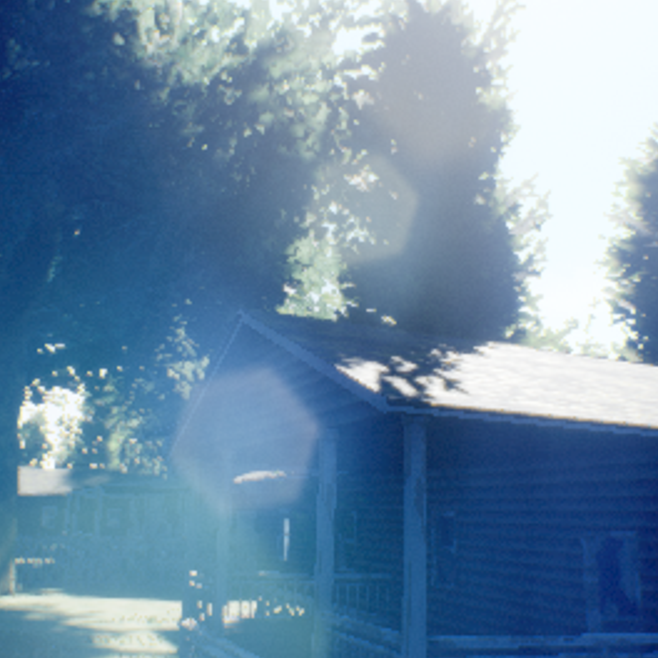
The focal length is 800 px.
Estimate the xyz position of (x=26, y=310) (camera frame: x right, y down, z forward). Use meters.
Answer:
(-11.74, -0.75, 30.56)

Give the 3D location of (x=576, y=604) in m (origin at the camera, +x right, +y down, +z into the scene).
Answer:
(4.08, 4.54, 13.40)

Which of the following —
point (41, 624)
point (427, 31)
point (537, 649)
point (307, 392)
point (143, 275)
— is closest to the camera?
point (307, 392)

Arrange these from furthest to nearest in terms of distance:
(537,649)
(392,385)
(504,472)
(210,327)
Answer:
(210,327) → (504,472) → (537,649) → (392,385)

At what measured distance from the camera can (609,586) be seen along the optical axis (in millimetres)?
21691

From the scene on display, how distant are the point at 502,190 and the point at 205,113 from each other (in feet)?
32.9

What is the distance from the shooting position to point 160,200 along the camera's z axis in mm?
28305

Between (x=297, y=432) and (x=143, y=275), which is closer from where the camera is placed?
(x=297, y=432)

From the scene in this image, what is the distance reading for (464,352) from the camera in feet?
44.1

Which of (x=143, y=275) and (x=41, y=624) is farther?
(x=143, y=275)

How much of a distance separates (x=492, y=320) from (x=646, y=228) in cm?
945

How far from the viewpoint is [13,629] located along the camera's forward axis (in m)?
22.2

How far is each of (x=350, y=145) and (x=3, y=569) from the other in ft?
67.8

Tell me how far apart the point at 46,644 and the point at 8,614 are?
21.5 ft

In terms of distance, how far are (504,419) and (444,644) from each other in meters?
2.48

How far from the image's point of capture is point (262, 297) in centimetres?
2998

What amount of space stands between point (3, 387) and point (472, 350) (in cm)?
2323

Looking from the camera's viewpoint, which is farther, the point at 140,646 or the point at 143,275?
the point at 143,275

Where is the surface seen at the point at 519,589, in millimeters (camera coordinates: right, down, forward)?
(3470, 4748, 14806)

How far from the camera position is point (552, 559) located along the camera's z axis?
14.1 metres

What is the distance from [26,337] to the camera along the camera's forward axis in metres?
32.4

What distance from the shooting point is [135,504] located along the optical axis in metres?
57.0

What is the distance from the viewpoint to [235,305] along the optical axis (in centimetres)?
2826
